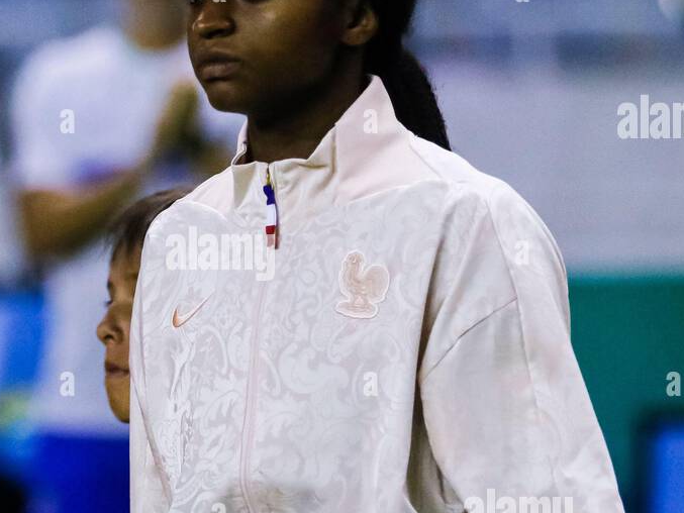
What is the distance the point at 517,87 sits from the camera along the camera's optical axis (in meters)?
8.71

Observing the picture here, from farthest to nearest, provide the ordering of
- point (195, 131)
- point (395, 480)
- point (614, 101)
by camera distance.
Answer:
point (614, 101), point (195, 131), point (395, 480)

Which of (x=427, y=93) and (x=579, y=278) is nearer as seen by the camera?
(x=427, y=93)

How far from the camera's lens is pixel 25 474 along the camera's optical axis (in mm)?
9335

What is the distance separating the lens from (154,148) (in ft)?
22.6

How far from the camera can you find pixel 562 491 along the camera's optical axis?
3748 millimetres

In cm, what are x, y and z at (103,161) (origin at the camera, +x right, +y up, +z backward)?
(-43, 17, -695)

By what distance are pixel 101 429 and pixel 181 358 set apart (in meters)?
2.67

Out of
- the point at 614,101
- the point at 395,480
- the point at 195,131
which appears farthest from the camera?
the point at 614,101

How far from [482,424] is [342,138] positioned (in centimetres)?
39

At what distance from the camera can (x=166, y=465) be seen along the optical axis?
411cm

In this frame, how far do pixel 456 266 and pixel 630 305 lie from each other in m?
3.95

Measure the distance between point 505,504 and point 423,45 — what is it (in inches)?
188

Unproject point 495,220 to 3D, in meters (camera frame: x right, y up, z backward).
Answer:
(0.15, 0.04, -3.85)

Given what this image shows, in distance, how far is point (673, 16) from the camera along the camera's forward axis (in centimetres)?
851

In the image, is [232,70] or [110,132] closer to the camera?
[232,70]

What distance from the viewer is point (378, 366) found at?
12.7 ft

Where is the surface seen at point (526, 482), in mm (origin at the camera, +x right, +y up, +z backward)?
(179, -219, -3759)

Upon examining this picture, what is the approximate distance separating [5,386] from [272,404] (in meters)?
5.37

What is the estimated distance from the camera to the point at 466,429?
3795 millimetres

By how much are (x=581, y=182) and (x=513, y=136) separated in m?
0.21

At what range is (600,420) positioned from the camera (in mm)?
7689

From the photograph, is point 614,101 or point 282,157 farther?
point 614,101
